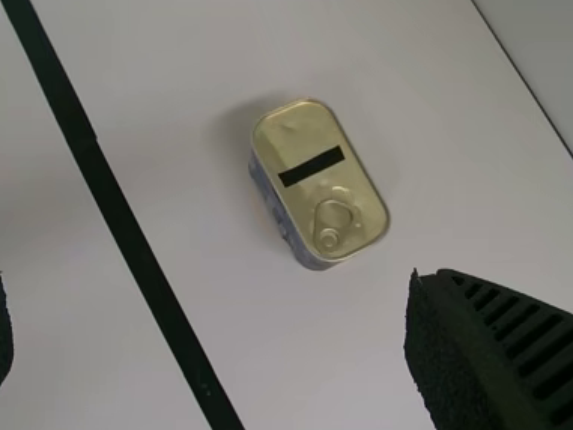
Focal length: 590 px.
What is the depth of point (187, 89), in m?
0.410
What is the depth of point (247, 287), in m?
0.384
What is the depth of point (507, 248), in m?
0.406
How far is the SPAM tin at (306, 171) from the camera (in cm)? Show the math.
Real size ≈ 10.1 cm
Endpoints: (272, 110), (353, 254)
Apparent size = √((353 − 272)² + (254 − 110)²) = 165 px
Depth = focal length × real size / apparent size = 590 × 10.1 / 165 = 36.1 cm
